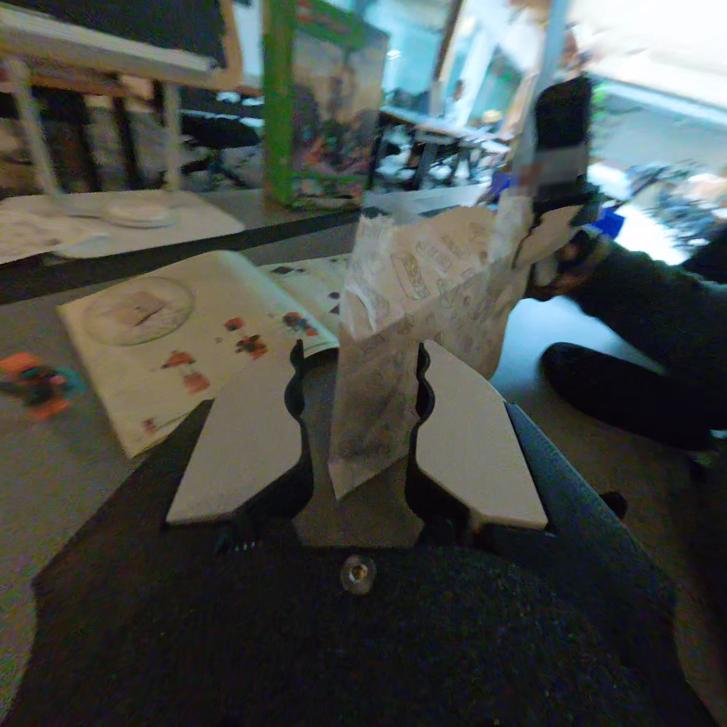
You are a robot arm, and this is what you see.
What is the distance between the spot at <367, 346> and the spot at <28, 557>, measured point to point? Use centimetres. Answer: 19.1
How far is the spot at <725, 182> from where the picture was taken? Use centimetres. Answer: 429.5
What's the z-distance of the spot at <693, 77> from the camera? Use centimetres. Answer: 424.9
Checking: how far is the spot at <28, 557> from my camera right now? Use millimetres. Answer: 146
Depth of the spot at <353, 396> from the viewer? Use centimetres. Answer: 14.8
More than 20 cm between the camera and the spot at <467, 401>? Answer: No
